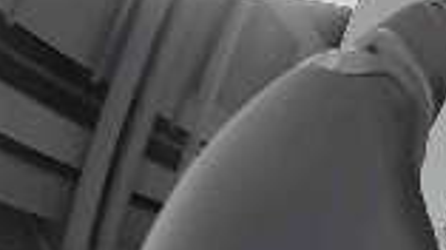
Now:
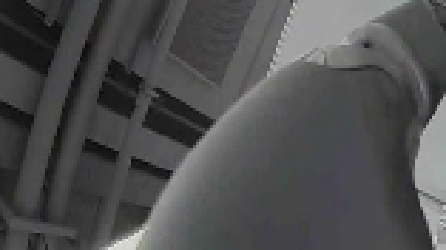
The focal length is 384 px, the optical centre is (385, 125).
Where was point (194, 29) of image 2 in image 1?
[238, 84]
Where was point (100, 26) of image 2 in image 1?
[146, 84]
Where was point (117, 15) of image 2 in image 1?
[162, 73]
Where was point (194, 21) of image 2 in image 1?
[238, 76]
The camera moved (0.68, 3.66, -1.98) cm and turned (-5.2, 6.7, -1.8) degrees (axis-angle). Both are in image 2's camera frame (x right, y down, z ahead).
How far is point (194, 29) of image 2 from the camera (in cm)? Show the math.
Match in image 1: (238, 84)
Lens distortion: too large to triangulate
Depth ~ 258.2 cm
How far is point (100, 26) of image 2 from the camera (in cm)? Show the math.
Match in image 1: (146, 84)
Lens distortion: too large to triangulate
Depth ~ 181.3 cm
